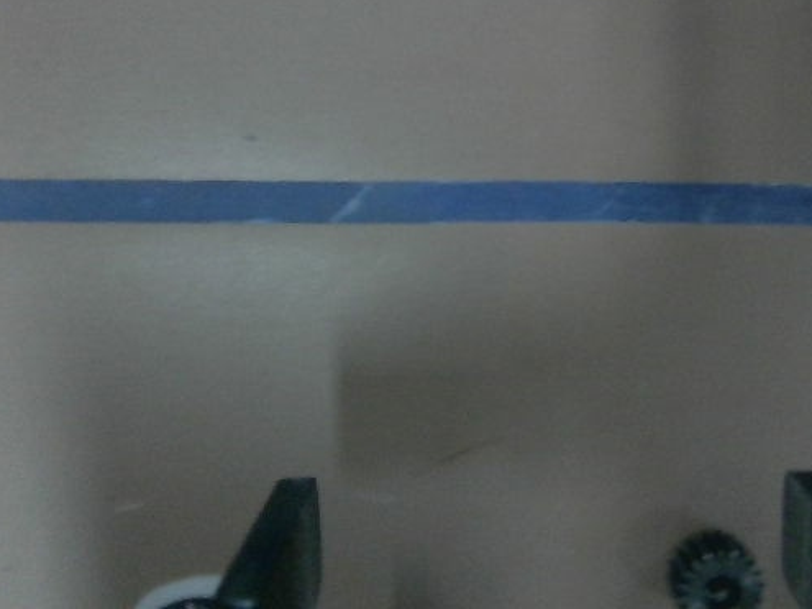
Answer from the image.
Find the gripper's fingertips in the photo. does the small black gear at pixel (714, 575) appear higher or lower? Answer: lower
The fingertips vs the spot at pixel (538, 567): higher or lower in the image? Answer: higher
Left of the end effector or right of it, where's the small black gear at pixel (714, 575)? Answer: right
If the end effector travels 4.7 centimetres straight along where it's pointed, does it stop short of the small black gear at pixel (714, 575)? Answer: no
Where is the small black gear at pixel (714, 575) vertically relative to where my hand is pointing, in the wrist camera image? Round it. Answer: down 3 centimetres
